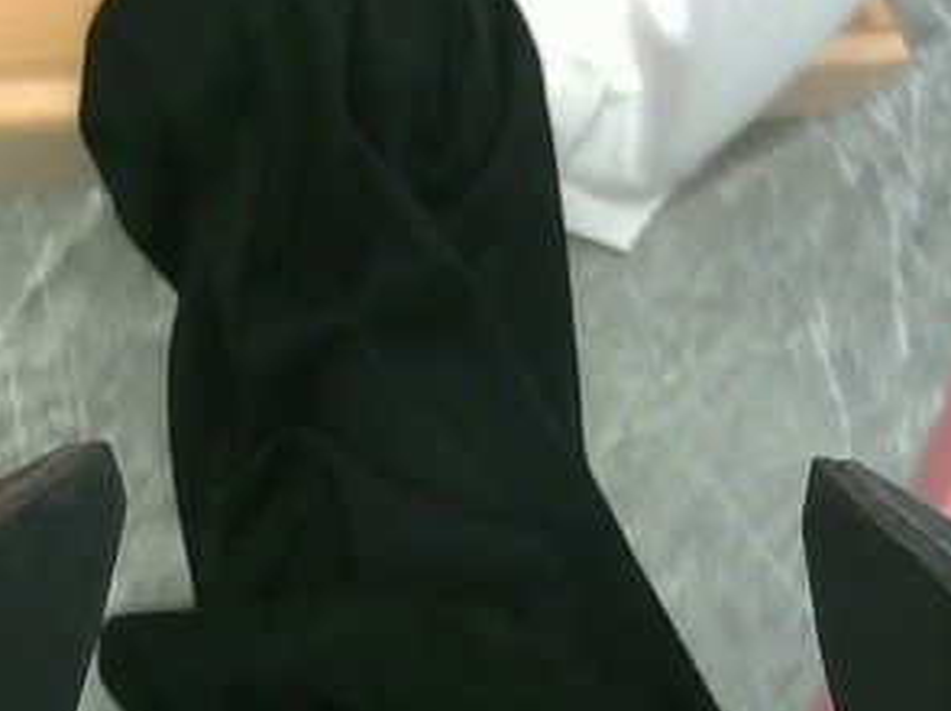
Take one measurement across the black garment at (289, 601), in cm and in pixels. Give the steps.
Real size ≈ 16.4 cm
Edges: (105, 674), (593, 483)
Size in pixels = sqrt((593 - 105)^2 + (674 - 483)^2) = 524 px
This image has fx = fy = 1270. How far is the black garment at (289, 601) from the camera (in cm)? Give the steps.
Depth = focal length * real size / size in pixels = 1270 * 16.4 / 524 = 39.7 cm
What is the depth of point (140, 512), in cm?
40.5
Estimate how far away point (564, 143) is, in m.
0.475
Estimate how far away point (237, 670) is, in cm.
35.6
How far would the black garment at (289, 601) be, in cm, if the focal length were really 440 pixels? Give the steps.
Depth = focal length * real size / size in pixels = 440 * 16.4 / 524 = 13.8 cm
